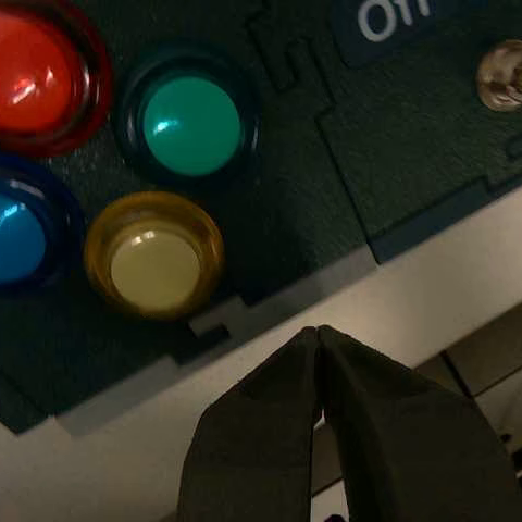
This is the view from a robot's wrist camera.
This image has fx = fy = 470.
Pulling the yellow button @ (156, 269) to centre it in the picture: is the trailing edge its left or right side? Left
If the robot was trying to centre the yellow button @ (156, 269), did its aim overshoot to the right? Yes
